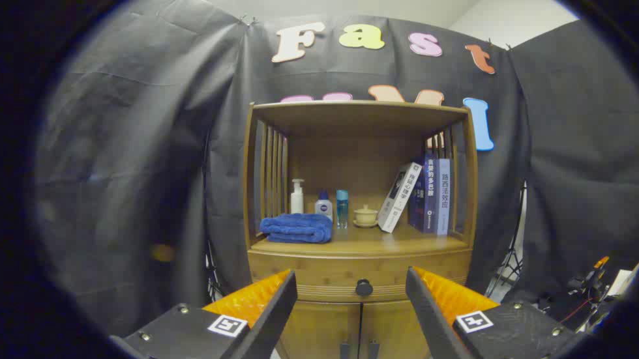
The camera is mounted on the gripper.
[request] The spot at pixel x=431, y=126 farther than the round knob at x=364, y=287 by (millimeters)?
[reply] 194 millimeters.
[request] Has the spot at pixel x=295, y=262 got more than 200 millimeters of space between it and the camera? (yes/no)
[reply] Yes.
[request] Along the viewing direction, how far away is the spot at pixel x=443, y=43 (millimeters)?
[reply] 871 millimeters.
